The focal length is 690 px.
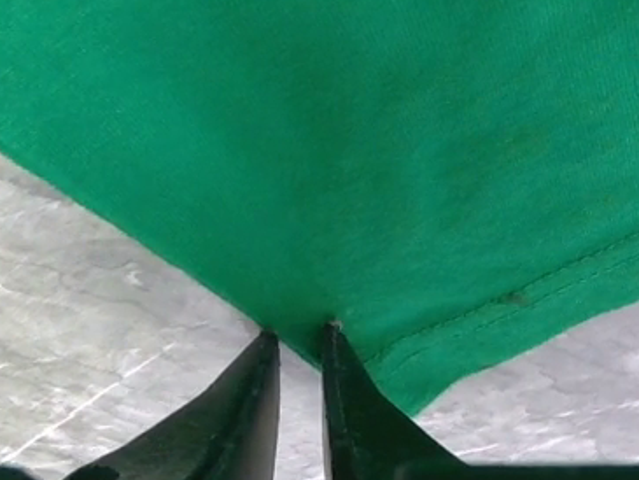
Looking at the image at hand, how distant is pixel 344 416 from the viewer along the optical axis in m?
0.095

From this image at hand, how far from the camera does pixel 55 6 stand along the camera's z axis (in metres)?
0.088

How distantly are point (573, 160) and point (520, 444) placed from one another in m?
0.116

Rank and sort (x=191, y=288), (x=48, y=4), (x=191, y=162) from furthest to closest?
(x=191, y=288) → (x=191, y=162) → (x=48, y=4)

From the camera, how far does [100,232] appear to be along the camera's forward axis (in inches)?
4.68

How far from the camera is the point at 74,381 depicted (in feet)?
0.492

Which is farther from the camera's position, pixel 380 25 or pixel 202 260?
pixel 202 260

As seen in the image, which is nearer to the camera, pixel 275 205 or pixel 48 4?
pixel 48 4

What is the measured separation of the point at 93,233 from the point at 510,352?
95 millimetres

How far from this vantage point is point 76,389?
15.3 cm

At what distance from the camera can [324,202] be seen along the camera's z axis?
119 millimetres

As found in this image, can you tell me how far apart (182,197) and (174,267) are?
0.71 inches

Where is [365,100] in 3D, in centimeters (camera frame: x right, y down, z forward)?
(0.7, -2.1, 10.5)

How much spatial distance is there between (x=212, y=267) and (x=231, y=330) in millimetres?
21

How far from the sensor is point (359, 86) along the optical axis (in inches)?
4.05

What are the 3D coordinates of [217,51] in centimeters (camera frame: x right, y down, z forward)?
(-1.4, -2.6, 9.6)

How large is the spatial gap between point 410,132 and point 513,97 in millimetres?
17

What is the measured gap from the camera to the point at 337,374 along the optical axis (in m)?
0.114

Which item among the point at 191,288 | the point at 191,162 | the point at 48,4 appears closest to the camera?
the point at 48,4

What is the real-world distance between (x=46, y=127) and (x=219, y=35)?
0.097 ft

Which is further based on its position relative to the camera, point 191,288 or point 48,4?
point 191,288

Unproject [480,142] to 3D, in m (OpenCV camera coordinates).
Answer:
(0.026, -0.016, 0.114)

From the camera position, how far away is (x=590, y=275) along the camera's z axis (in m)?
0.141
